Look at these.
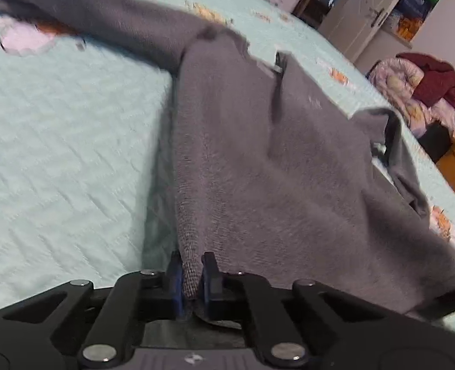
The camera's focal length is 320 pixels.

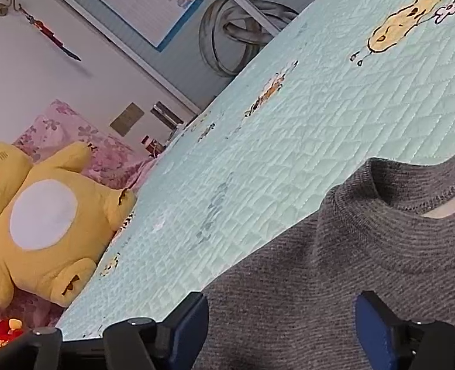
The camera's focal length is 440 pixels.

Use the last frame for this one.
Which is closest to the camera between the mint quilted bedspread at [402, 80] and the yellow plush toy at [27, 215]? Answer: the mint quilted bedspread
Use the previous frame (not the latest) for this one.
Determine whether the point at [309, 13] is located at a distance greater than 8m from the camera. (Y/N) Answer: N
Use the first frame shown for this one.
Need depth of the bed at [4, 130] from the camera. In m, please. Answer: roughly 0.18m
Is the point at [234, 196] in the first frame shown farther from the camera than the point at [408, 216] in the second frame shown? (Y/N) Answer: Y
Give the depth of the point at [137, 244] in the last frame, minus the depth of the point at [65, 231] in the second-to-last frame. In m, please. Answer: 0.58m
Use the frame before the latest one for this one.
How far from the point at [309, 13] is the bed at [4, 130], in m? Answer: roughly 4.65m
